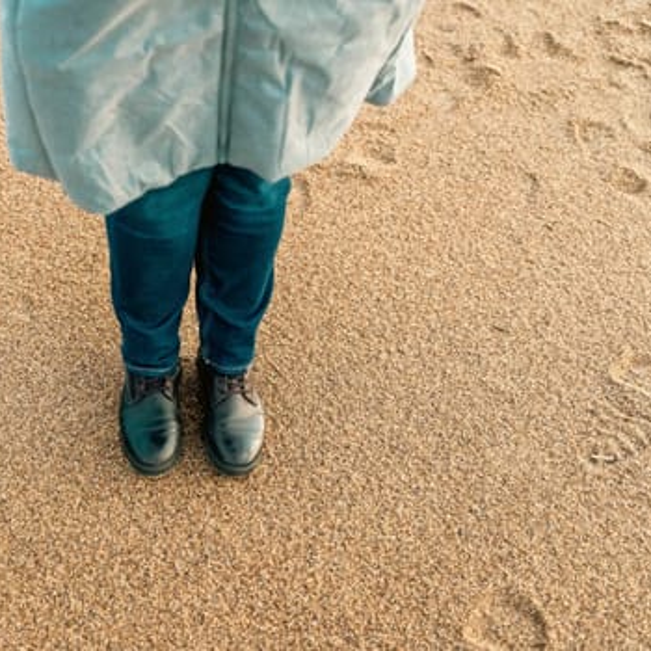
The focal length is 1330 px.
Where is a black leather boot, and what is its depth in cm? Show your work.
Location: (231, 421)
Endpoints: (201, 359), (242, 473)
Apparent size = √((242 − 201)² + (473 − 359)²) = 121 px
Real size ≈ 20.5 cm
Distance from the camera = focal length × real size / apparent size = 1330 × 20.5 / 121 = 225.3 cm
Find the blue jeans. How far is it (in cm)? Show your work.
Location: (218, 253)
Endpoints: (144, 374), (242, 170)
Apparent size = √((242 − 144)² + (374 − 170)²) = 226 px
Real size ≈ 34.6 cm
Distance from the camera = focal length × real size / apparent size = 1330 × 34.6 / 226 = 203.6 cm
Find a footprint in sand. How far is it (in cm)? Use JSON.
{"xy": [631, 408], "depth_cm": 237.6}
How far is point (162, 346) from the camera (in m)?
2.173
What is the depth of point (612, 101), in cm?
295.4
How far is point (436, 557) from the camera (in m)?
2.180
